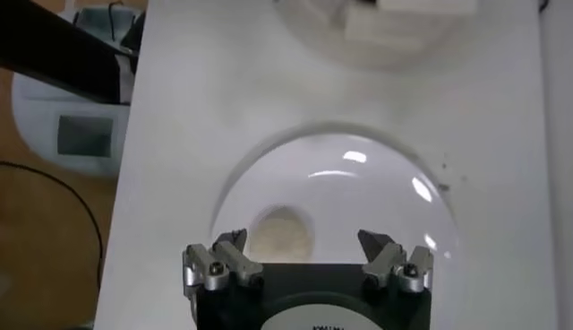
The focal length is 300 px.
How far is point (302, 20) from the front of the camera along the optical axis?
438 millimetres

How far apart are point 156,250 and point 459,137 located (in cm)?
43.8

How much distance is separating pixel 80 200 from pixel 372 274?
1.259 metres

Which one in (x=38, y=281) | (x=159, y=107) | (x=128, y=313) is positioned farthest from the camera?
(x=38, y=281)

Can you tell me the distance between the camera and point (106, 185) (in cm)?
111.2

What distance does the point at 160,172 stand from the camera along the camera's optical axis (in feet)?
1.302

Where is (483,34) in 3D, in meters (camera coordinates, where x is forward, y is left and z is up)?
(0.440, -0.290, 0.200)

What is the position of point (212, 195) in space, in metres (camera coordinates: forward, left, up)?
(0.394, 0.102, -0.036)

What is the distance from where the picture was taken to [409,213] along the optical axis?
390mm

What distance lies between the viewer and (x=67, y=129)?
36.51 inches

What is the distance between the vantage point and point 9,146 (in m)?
1.061

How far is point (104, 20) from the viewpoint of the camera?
102.8cm

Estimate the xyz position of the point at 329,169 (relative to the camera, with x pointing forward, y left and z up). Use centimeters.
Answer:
(39.5, -5.3, -0.2)

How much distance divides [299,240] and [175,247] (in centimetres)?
16.1

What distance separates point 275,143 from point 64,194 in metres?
1.127

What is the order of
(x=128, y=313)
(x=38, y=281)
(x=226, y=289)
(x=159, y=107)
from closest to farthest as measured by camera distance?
(x=226, y=289) → (x=128, y=313) → (x=159, y=107) → (x=38, y=281)

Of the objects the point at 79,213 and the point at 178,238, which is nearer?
the point at 178,238

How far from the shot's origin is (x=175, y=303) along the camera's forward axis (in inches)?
14.62

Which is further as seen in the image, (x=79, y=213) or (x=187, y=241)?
(x=79, y=213)

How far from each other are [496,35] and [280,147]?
369mm

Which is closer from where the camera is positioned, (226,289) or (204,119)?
(226,289)

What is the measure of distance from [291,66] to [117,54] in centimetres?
76.5

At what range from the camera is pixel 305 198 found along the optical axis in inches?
15.40
